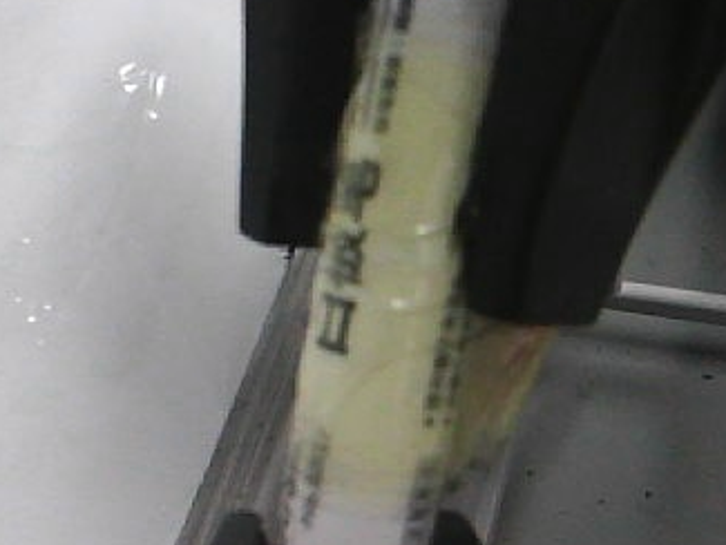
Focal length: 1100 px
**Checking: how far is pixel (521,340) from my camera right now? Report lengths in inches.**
4.7

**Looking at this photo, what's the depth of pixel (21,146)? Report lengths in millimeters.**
228

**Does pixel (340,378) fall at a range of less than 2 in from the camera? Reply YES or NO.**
NO

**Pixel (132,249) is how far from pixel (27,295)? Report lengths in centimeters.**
2.6

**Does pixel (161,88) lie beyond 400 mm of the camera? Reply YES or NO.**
NO

